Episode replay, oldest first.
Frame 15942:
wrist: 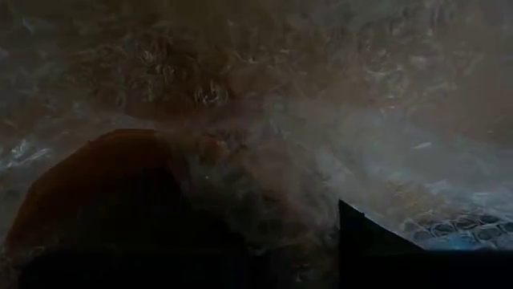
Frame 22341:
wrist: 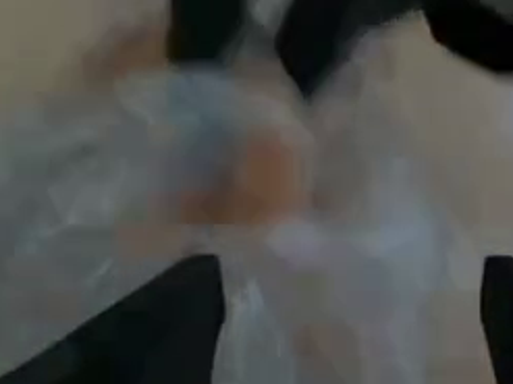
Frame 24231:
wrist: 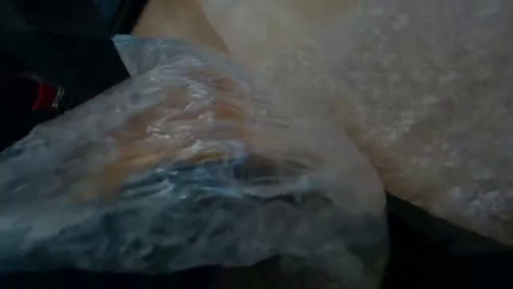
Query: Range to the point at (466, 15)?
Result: 0.120 m
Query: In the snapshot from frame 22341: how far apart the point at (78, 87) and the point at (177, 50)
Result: 0.116 m
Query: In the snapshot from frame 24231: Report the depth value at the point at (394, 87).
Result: 0.135 m
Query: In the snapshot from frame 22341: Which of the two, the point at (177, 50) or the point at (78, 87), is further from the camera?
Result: the point at (78, 87)
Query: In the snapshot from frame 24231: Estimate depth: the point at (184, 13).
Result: 0.369 m
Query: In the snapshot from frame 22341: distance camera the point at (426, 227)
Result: 0.295 m
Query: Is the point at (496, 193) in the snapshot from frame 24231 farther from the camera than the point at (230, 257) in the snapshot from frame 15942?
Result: yes
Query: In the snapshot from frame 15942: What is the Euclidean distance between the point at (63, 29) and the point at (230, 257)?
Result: 0.078 m
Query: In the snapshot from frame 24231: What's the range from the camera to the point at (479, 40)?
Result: 0.114 m
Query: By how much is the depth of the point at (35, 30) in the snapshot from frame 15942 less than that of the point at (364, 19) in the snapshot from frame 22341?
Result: 0.108 m
